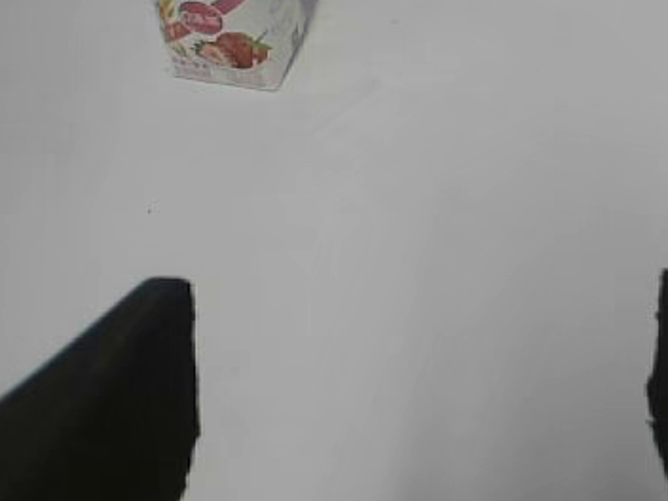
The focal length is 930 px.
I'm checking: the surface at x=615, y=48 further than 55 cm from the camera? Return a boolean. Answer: false
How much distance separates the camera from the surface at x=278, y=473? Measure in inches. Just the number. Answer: 14.2
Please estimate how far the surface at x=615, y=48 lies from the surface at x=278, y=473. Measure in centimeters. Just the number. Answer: 25.2
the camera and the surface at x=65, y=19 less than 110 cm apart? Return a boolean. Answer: true
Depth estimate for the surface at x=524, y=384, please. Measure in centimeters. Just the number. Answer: 36.4
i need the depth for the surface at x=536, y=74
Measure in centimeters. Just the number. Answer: 43.8
